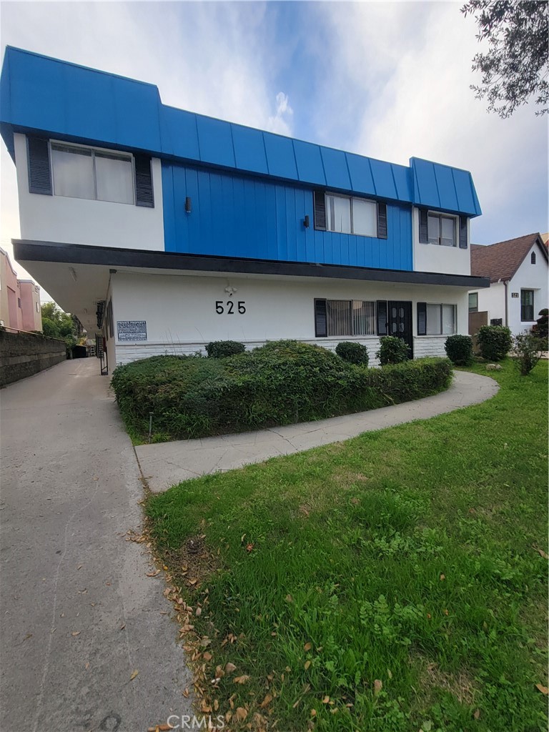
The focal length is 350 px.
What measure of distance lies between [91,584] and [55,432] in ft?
15.2

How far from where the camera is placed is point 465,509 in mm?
3109

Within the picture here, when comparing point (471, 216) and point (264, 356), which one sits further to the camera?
point (471, 216)

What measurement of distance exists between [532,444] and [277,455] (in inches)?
132

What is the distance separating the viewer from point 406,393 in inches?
312

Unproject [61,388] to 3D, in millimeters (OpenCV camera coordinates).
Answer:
(-7235, 766, 12031)

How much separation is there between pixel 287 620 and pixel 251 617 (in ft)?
0.67

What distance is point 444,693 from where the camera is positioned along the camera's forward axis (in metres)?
1.58

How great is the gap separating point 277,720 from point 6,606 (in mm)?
1846

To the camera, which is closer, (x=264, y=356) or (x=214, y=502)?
(x=214, y=502)

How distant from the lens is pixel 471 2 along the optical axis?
15.3 ft

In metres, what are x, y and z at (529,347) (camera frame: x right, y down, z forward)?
(6.66, -0.48, 9.24)

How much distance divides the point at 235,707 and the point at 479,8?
7587 millimetres

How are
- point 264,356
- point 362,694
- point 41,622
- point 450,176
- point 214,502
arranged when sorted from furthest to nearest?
point 450,176 → point 264,356 → point 214,502 → point 41,622 → point 362,694

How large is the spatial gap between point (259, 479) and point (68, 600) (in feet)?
6.74

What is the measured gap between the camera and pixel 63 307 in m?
17.1

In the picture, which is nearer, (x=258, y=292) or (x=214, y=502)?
(x=214, y=502)

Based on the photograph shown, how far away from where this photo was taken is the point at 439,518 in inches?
117

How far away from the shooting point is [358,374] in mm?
7105

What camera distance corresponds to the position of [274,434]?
5.80 m

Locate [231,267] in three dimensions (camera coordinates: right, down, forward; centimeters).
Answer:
(-122, -278, 1001)

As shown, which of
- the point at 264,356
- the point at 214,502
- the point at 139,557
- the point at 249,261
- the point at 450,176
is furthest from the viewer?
the point at 450,176

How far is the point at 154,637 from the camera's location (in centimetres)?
198
